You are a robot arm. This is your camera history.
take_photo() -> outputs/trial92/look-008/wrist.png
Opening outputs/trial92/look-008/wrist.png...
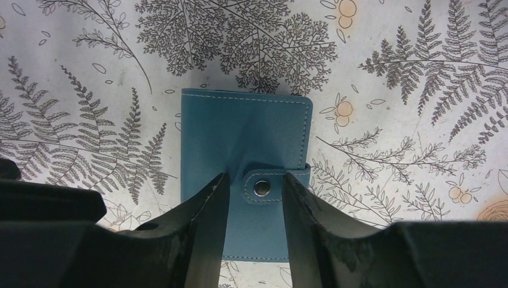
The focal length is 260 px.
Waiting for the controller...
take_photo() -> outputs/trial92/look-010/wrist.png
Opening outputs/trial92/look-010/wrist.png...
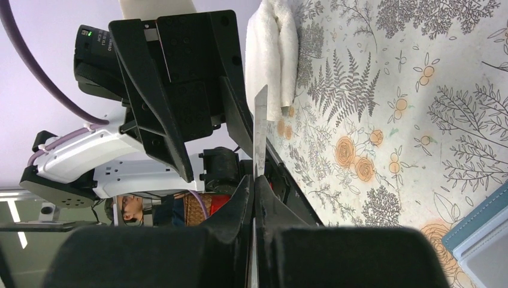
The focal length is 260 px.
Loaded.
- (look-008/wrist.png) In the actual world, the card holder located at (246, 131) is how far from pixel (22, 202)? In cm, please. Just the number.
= 10
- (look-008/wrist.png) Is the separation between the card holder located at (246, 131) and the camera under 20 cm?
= Yes
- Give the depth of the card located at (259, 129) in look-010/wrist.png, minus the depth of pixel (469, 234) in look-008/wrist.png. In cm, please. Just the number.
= 10
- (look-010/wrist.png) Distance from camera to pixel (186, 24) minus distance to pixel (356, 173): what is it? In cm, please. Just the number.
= -11
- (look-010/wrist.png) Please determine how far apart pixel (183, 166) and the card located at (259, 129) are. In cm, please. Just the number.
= 6
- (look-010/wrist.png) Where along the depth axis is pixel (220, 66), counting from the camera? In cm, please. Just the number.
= 20
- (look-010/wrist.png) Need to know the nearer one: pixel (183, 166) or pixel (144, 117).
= pixel (183, 166)
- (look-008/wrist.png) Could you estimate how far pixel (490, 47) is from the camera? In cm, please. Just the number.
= 16
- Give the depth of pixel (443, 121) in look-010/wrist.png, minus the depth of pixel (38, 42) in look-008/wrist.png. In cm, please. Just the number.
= 5
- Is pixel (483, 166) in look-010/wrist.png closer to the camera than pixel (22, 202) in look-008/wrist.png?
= No
